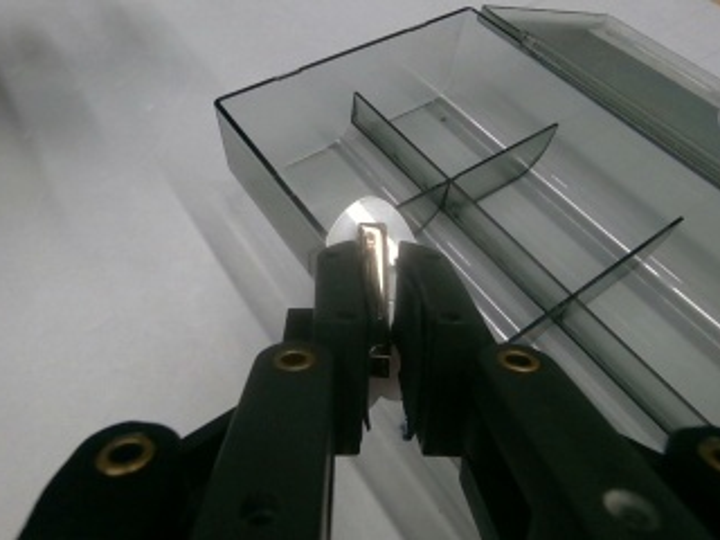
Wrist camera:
Question: What margin of depth does point (412, 187) have over point (145, 318)?
Answer: 1.3in

Question: Quick check: how far is point (552, 354) from point (523, 154)?
Answer: 3.2in

Question: How far away from the viewer does point (545, 70) sit?
Answer: 7.7in

Question: Along the viewing direction, how far away is point (419, 129)?
Answer: 9.0in

Question: Let me know the depth of point (523, 154).
Answer: 7.8in

